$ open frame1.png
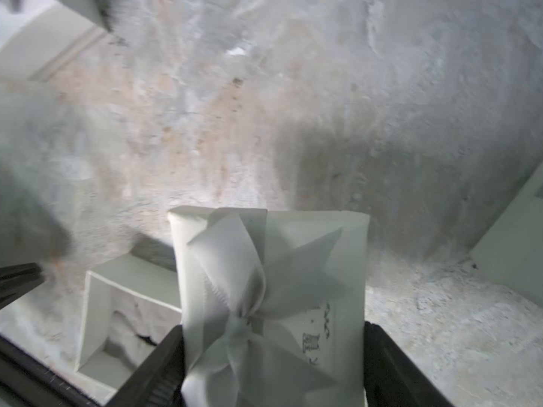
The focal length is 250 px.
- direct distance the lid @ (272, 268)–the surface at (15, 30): 21.4 centimeters
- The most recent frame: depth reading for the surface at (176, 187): 17.6 centimeters
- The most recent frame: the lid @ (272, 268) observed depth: 7.6 centimeters
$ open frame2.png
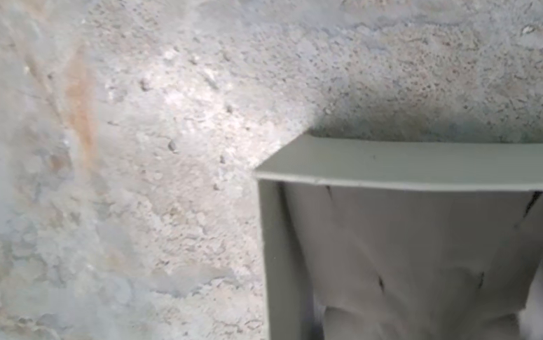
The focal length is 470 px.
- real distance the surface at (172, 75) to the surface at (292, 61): 3.3 centimeters
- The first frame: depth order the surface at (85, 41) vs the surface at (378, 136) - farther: the surface at (85, 41)
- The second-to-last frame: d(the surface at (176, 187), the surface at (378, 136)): 13.4 centimeters
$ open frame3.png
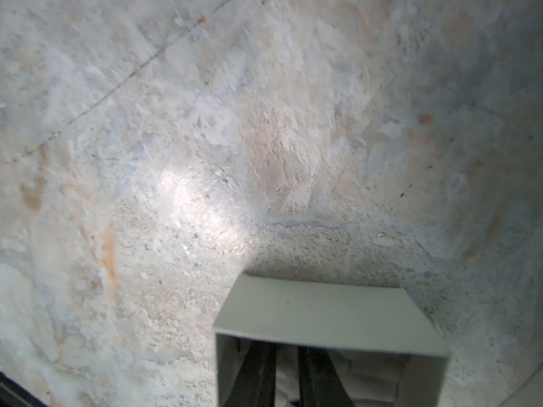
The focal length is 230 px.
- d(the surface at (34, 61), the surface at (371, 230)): 15.3 centimeters
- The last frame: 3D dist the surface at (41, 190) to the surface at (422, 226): 16.7 centimeters
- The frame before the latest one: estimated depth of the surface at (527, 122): 11.0 centimeters
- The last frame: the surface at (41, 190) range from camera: 10.8 centimeters
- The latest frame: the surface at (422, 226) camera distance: 9.1 centimeters
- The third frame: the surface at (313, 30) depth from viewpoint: 8.3 centimeters
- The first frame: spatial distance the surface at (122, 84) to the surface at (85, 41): 3.8 centimeters
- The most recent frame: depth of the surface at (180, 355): 11.6 centimeters
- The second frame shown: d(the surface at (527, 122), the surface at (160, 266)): 11.2 centimeters
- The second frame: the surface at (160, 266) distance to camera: 15.8 centimeters
